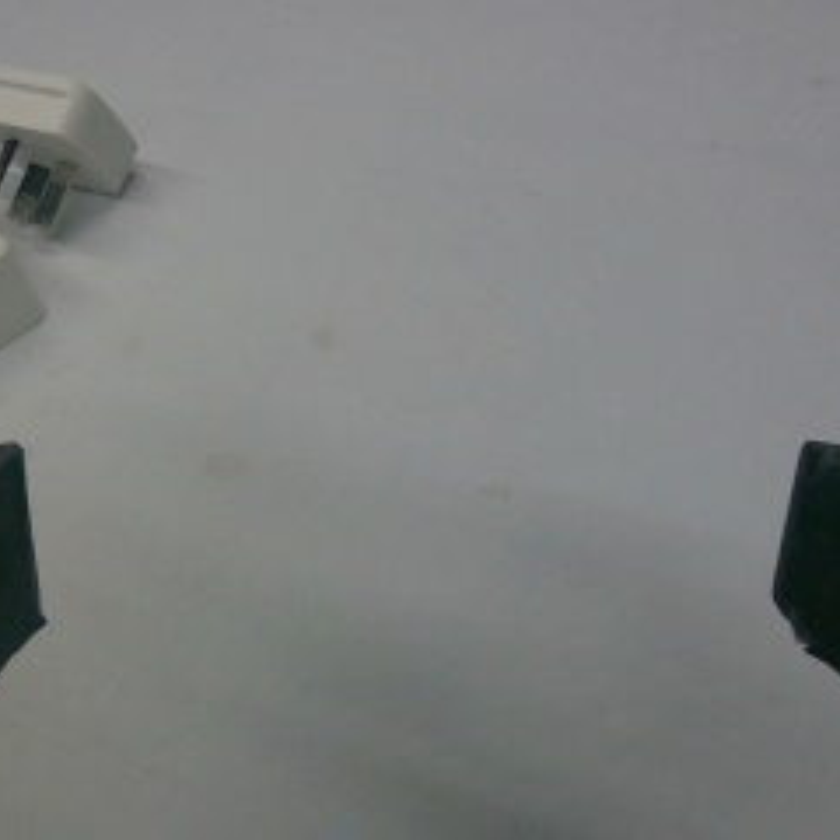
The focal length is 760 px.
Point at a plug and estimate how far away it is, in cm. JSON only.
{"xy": [36, 110], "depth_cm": 20.4}
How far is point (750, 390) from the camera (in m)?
0.174
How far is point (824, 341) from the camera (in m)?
0.182
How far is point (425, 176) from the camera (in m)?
0.232
